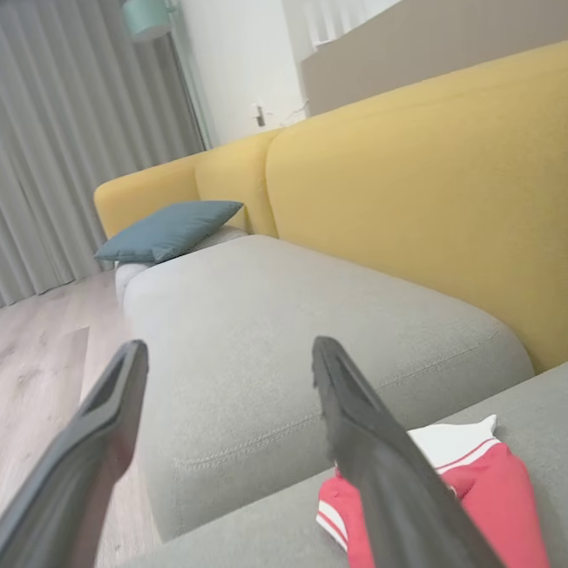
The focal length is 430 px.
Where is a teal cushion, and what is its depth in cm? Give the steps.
Location: (171, 229)
Edges: (98, 260), (242, 204)
Apparent size = √((242 − 98)² + (260 − 204)²) = 155 px
Actual size ≈ 62.7 cm
Depth = focal length × actual size ÷ apparent size = 430 × 62.7 ÷ 155 = 173.9 cm
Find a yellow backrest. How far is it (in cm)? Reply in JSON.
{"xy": [497, 183], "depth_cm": 59.3}
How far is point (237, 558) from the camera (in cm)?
33.7
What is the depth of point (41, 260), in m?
3.389
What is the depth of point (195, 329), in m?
0.816
